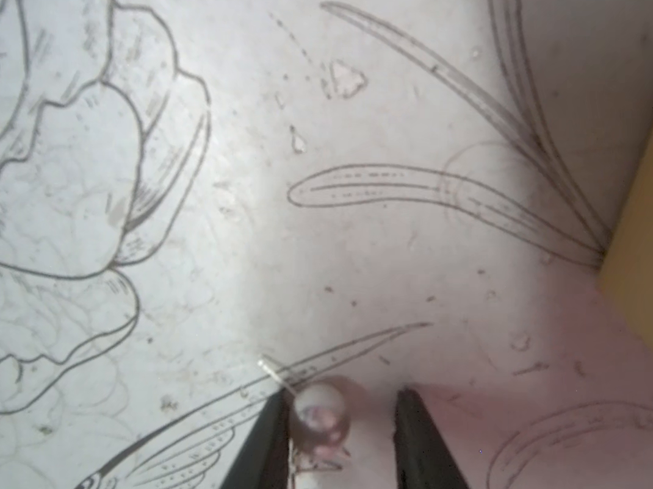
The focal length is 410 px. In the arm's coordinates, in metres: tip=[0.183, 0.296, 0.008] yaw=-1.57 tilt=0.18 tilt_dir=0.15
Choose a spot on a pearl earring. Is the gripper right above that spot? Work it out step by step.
Pearl earring: pixel (322, 416)
Where the gripper would land: (343, 418)
Gap right in the picture ≈ -0.005 m
Gap up in the picture ≈ 0.001 m
Picture right, in the arm's axes = (cos(yaw), sin(yaw)) = (cos(-1.57), sin(-1.57)) = (0.001, -1.000)
Picture up, in the arm's axes = (-sin(yaw), cos(yaw)) = (1.000, 0.001)
Move = gap right × picture right + gap up × picture up = -0.005 × (0.001, -1.000) + 0.001 × (1.000, 0.001) = (0.001, 0.005) m
Goal = tip + move = (0.183, 0.296) + (0.001, 0.005) = (0.184, 0.301) m
Length of the move = √(0.001² + 0.005²) = 0.005 m
Lined up (within 0.02 m)? 0.005 < 0.02, so yes
